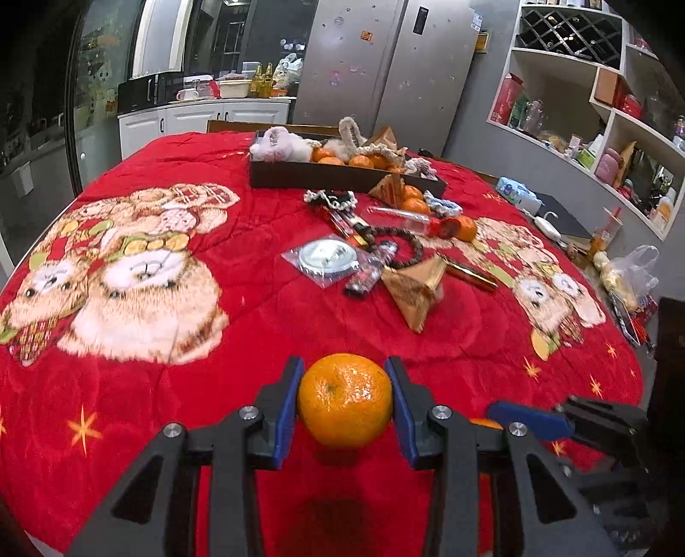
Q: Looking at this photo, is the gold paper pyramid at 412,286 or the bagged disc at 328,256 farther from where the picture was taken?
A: The bagged disc lies farther out.
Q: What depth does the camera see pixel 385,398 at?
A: That's 9.2 centimetres.
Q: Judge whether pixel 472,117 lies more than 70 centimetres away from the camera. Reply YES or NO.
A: YES
